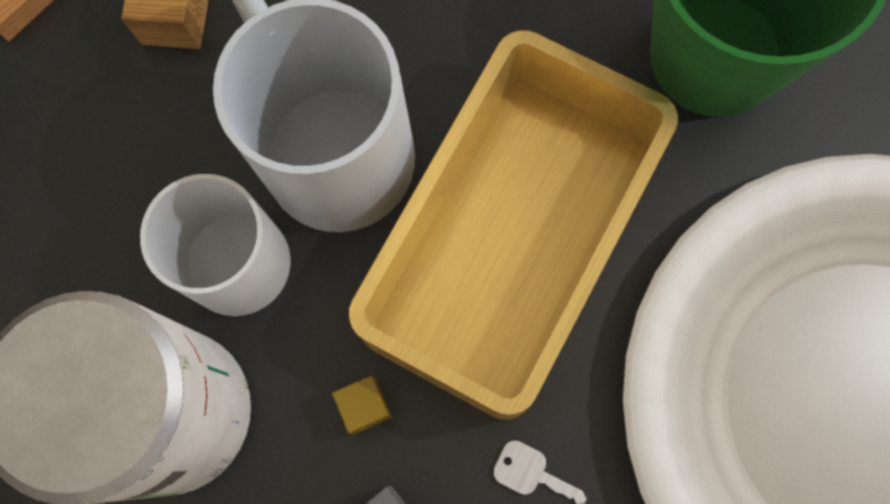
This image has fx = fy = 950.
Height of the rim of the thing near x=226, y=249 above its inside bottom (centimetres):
5.8
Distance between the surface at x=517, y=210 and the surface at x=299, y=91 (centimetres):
11.8
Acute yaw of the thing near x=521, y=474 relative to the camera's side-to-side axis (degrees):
27
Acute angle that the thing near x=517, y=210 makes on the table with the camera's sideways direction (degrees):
61
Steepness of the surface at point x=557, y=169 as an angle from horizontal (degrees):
0
